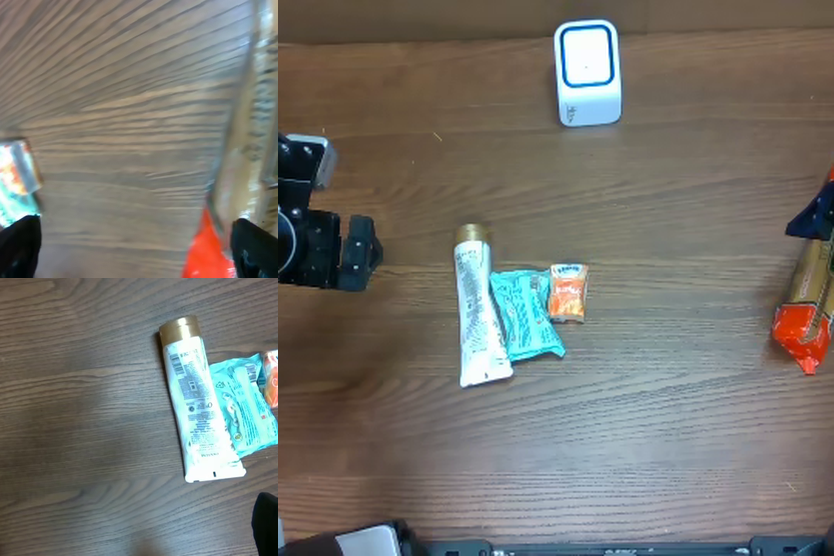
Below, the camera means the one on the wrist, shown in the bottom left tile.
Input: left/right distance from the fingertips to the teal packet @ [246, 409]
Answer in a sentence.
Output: The left/right displacement of the teal packet @ [246, 409] relative to the tool tip is 166 mm to the right.
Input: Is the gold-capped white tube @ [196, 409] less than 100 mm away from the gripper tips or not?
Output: No
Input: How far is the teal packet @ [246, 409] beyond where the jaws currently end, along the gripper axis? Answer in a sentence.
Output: Measured along the approach axis, the fingertips are short of the teal packet @ [246, 409] by 220 mm.
